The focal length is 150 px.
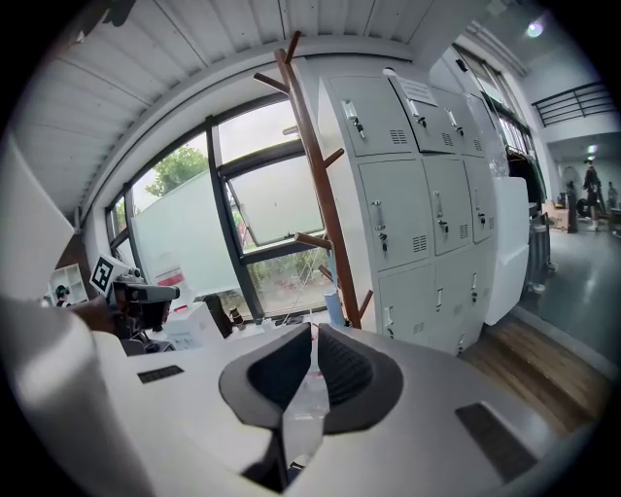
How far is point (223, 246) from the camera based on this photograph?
1353 millimetres

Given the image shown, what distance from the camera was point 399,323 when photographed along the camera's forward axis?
0.606 m

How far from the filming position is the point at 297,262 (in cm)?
144.8

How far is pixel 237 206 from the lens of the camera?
1.396m

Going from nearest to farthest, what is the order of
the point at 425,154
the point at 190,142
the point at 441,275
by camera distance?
the point at 425,154
the point at 441,275
the point at 190,142

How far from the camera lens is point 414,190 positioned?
0.508 m

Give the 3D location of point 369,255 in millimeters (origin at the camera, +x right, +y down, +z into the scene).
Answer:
(232, 26, 551)

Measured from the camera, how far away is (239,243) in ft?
4.316

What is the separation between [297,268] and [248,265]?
0.505 meters

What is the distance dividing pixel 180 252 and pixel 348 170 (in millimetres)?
1911

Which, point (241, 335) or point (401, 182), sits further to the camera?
point (241, 335)

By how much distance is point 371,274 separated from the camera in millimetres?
563

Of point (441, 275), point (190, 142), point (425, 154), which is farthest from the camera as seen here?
point (190, 142)

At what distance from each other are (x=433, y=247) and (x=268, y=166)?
4.749 feet

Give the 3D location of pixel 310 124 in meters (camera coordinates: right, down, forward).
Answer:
(0.000, -0.278, 0.272)

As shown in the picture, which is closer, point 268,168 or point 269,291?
point 268,168

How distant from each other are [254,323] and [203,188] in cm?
153.4

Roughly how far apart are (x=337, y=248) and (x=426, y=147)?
0.649 m

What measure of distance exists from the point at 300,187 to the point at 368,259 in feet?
3.592

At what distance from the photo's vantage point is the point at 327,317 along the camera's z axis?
4.258ft

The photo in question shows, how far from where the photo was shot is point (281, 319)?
1421mm

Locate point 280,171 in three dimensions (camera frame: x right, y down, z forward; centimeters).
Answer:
(-29.0, -74.0, 130.8)
